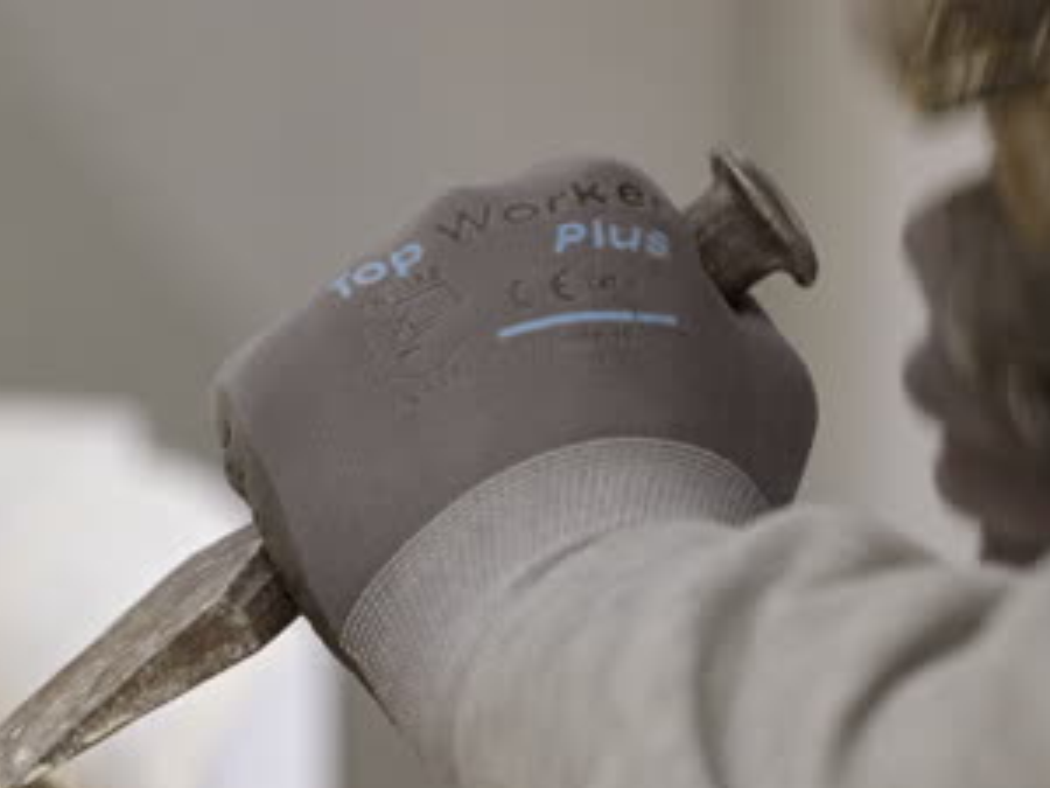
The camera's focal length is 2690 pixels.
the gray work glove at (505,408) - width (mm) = 113
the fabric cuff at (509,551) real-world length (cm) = 7.8
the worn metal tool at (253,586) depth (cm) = 58.1
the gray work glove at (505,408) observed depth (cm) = 54.6
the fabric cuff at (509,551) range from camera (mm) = 515
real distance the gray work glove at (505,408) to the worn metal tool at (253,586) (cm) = 7.5
